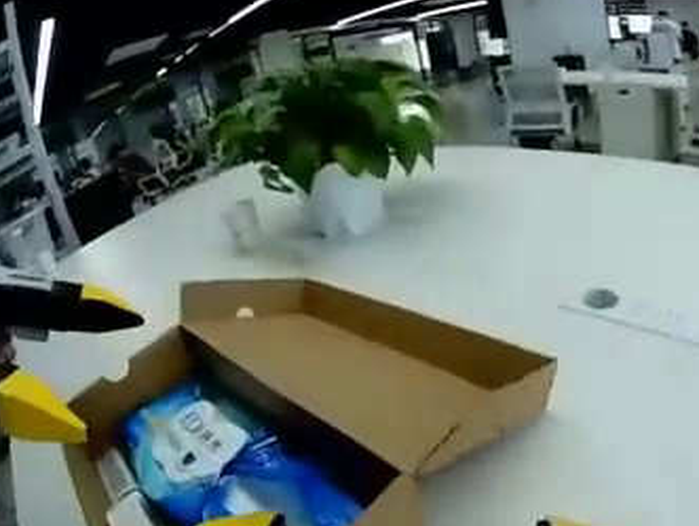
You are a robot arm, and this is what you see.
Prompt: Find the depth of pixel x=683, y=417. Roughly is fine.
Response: Approximately 25 cm.

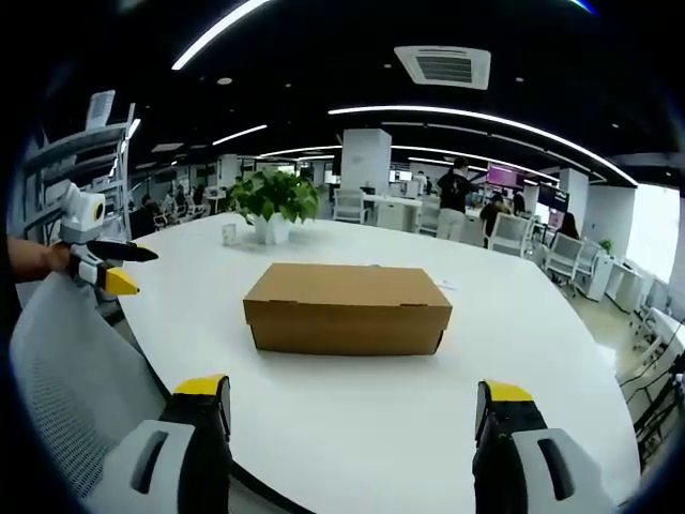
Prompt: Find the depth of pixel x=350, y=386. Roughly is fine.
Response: Approximately 28 cm.

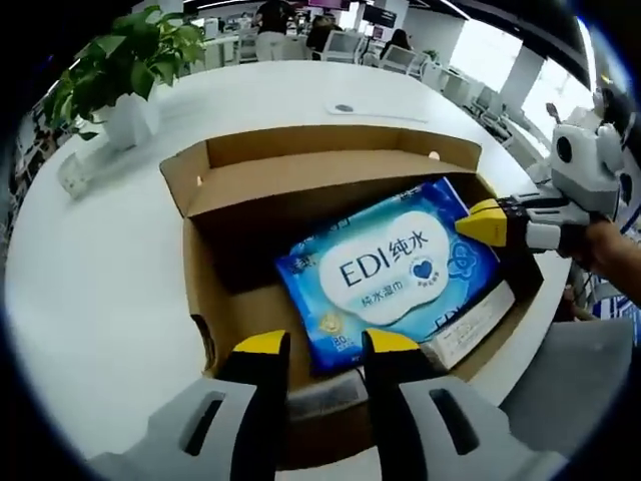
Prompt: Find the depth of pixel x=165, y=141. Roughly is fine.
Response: Approximately 29 cm.

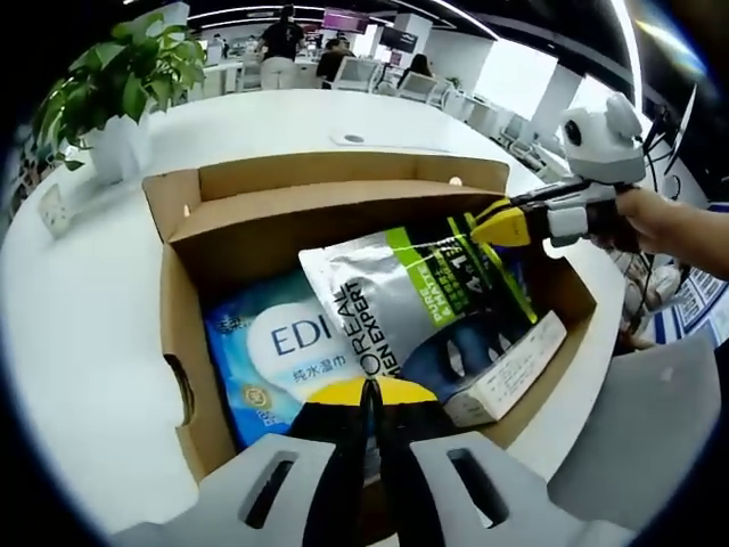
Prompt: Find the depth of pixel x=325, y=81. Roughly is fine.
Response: Approximately 195 cm.

